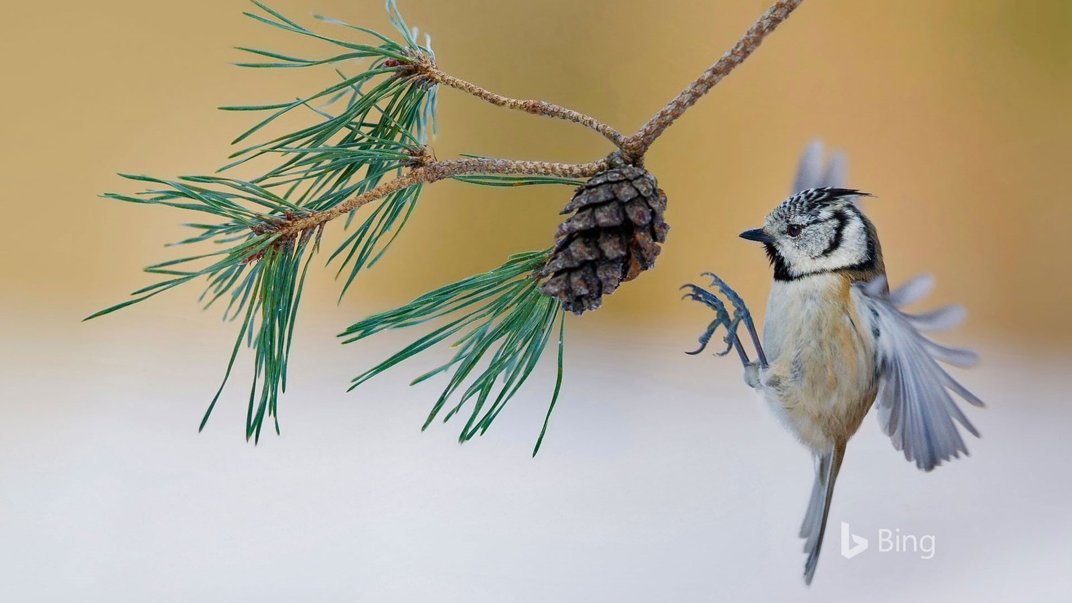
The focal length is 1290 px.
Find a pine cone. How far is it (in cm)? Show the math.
Position in the image: (606, 237)
Opposite edges: (562, 306), (648, 174)
Span in pixels = √((648 - 562)² + (306 - 174)²) = 158 px
True span ≈ 4.0 cm
Depth = focal length · true span / span in pixels = 1290 · 4.0 / 158 = 32.7 cm
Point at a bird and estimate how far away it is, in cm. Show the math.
Position in the image: (843, 337)
Opposite edges: (801, 157), (811, 581)
Span in pixels = √((811 - 801)² + (581 - 157)²) = 424 px
True span ≈ 12.5 cm
Depth = focal length · true span / span in pixels = 1290 · 12.5 / 424 = 38.0 cm
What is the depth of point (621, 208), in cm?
32.6
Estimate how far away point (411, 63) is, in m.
0.370
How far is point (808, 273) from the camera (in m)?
0.382
